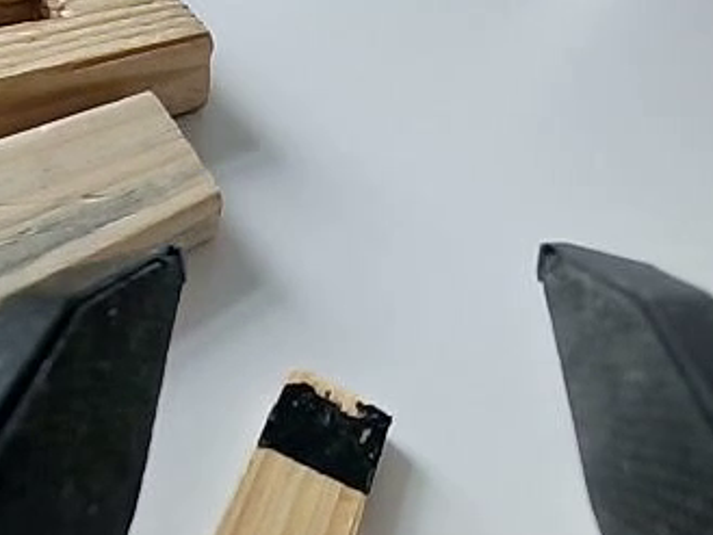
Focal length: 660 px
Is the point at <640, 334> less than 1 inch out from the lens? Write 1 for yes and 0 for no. 0
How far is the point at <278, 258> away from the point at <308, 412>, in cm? Around 4.8 centimetres.
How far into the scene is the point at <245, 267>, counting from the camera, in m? Around 0.167 metres.
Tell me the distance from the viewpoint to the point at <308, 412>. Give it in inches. Around 5.4 inches.
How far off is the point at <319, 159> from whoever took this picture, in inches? Around 7.7 inches.
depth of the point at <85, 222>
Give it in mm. Around 135 millimetres.
